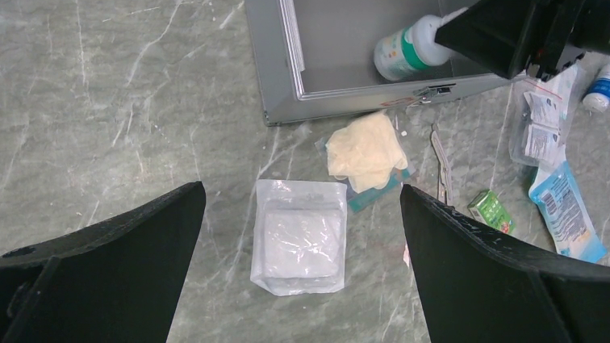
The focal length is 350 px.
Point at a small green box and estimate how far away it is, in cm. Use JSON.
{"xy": [490, 210], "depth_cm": 41.4}
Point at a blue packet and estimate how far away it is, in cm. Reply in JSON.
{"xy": [567, 214], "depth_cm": 46.4}
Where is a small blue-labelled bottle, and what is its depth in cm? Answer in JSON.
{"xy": [606, 85], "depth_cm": 49.4}
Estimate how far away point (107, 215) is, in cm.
29.9
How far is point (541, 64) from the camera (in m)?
0.227
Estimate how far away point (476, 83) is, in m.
0.309
